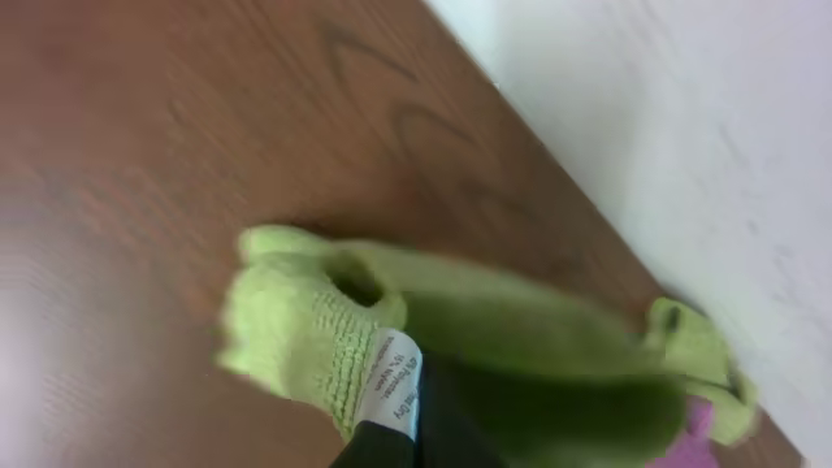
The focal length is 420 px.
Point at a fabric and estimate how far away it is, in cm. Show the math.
Location: (683, 338)
Edge pixels: (655, 301), (749, 432)
Size in the image = √((749 − 655)² + (432 − 301)²) = 161 px
Physical size ≈ 17.9 cm
Distance = focal length × physical size / size in the image = 420 × 17.9 / 161 = 46.7 cm
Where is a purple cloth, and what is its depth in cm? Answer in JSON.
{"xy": [700, 407], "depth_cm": 45.7}
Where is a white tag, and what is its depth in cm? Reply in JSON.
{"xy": [388, 403], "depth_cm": 6.9}
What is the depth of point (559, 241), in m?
0.47
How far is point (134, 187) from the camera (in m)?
0.31
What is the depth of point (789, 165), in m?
0.31
